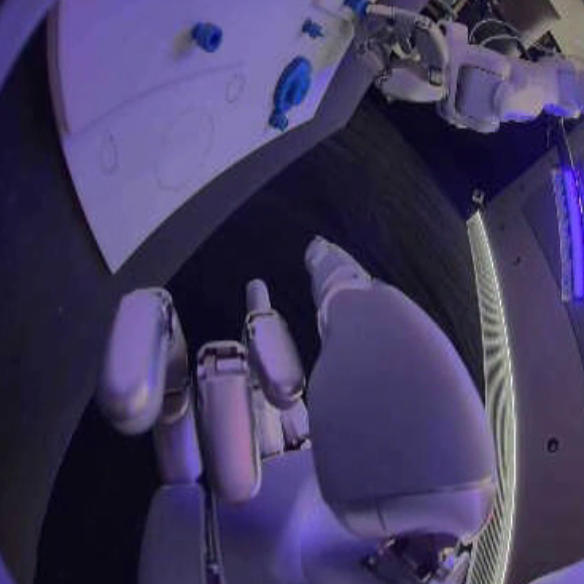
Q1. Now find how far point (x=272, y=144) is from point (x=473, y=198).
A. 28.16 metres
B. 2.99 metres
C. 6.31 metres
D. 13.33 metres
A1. B.

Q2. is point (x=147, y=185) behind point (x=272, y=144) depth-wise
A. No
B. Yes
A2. A.

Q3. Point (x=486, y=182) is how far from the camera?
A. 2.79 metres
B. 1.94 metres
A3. B.

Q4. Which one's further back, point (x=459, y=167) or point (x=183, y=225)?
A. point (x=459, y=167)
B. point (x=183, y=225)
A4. A.

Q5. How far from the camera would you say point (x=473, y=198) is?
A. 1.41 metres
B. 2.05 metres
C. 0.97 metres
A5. B.

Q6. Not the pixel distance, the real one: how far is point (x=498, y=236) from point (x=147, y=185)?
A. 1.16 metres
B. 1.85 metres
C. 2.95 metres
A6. C.

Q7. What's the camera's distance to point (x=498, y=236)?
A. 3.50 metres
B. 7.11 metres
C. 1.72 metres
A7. C.

